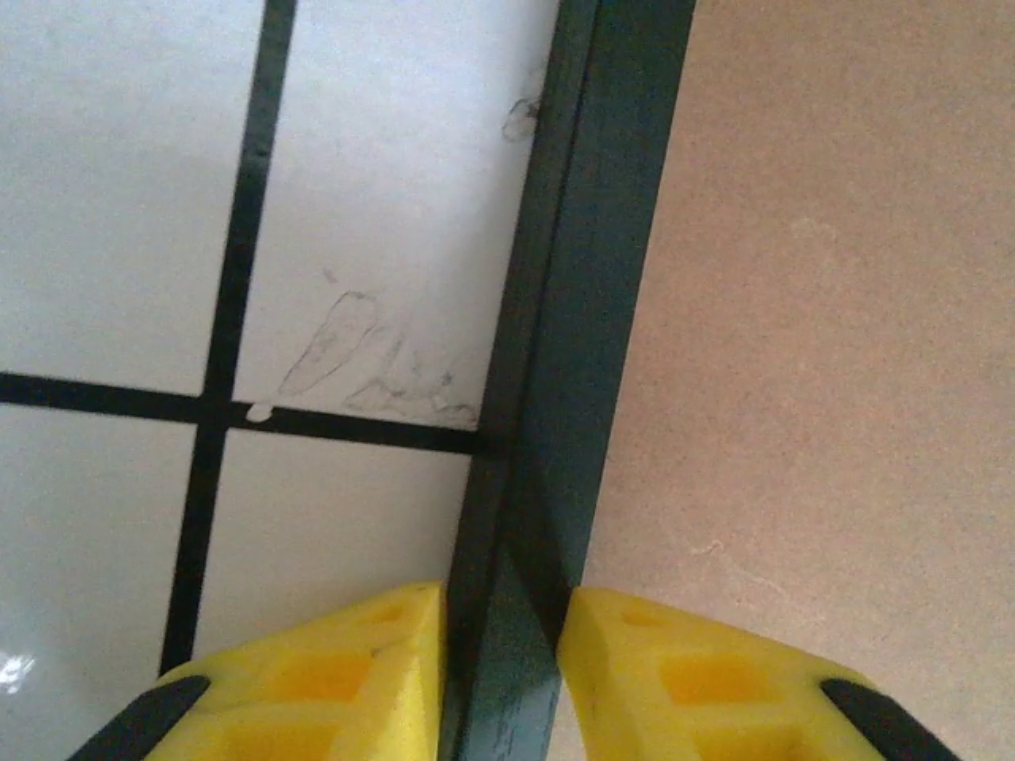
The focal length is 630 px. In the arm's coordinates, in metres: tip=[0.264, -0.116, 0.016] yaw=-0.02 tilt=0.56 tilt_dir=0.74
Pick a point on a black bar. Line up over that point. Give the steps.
Black bar: at (619, 51)
Where the gripper would land: (513, 612)
Gap right in the image: about 0.013 m
Gap up in the image: about 0.080 m
Image right, in the arm's axes = (cos(yaw), sin(yaw)) = (cos(-0.02), sin(-0.02)) = (1.000, -0.020)
Image up, in the arm's axes = (-sin(yaw), cos(yaw)) = (0.020, 1.000)
Move = gap right * image right + gap up * image up = 0.013 * (1.000, -0.020) + 0.080 * (0.020, 1.000) = (0.015, 0.080) m
Goal = tip + move = (0.264, -0.116) + (0.015, 0.080) = (0.279, -0.036) m
Distance to move = sqrt(0.015^2 + 0.080^2) = 0.081 m
Lined up before the move (within 0.02 m)? 0.081 >= 0.02, so no
